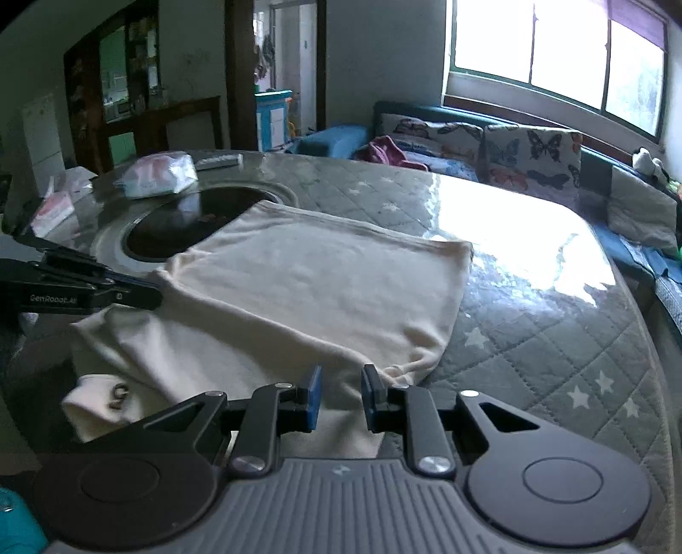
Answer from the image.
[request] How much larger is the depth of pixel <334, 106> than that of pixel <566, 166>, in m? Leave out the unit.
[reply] 0.541
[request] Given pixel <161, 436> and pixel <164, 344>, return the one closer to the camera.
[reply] pixel <161, 436>
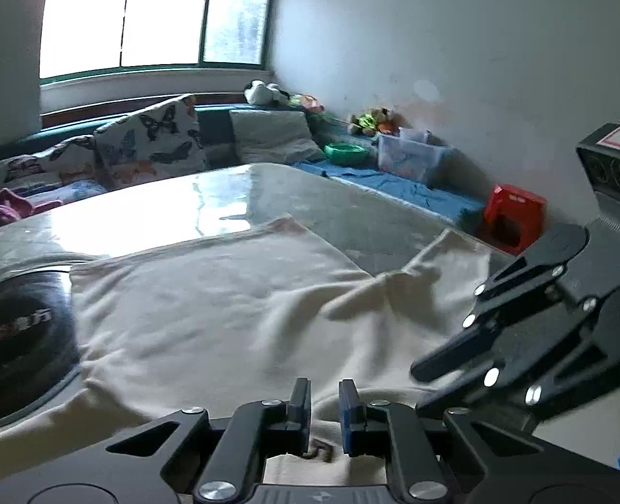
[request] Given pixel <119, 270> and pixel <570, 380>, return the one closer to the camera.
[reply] pixel <570, 380>
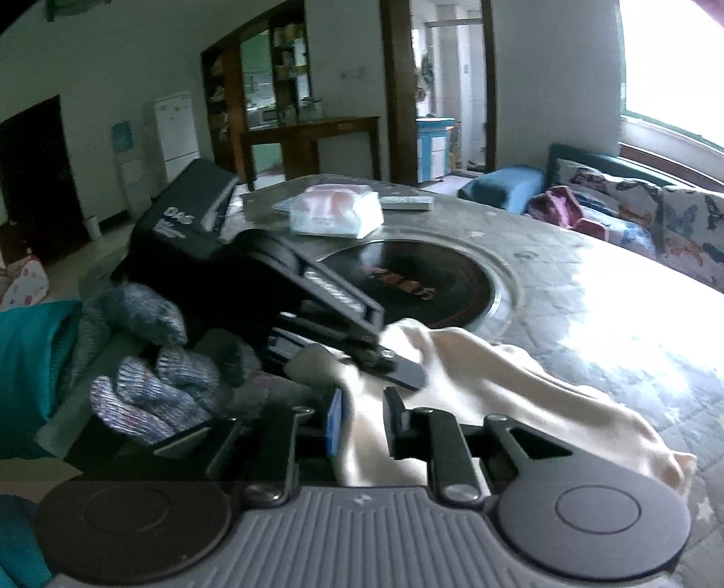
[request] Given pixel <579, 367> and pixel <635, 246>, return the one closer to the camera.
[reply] pixel <579, 367>
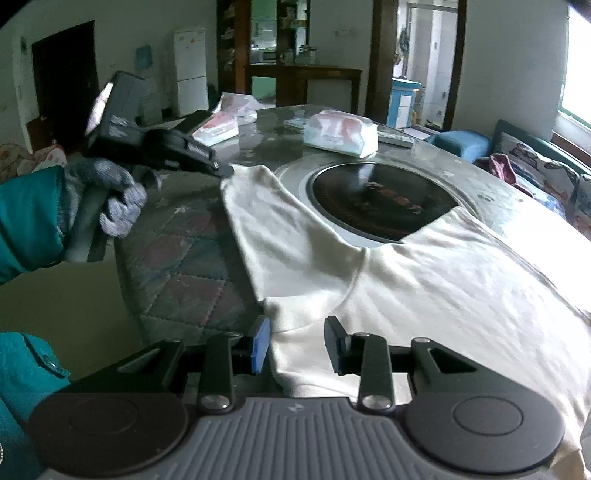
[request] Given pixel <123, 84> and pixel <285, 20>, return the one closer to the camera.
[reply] pixel <123, 84>
